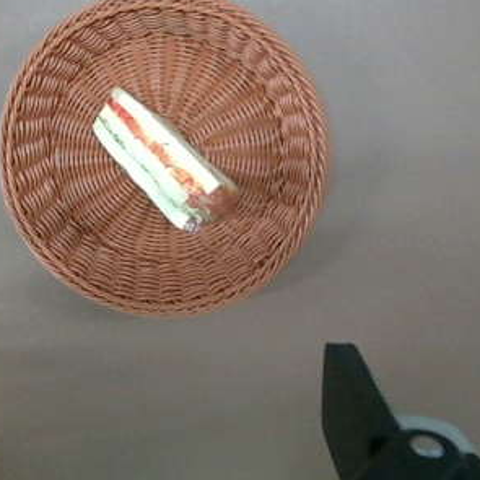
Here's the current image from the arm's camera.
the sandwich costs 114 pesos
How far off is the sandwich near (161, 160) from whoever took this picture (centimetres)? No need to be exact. approximately 52 cm
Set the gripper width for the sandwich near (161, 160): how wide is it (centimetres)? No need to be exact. approximately 5 cm
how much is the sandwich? 114 pesos
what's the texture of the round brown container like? woven, like wicker
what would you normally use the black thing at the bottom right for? it looks like part of a gripper, used for grabbing and holding things.
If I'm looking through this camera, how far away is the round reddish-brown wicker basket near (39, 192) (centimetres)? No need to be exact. approximately 59 cm
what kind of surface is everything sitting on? it's a plain, smooth grey surface.
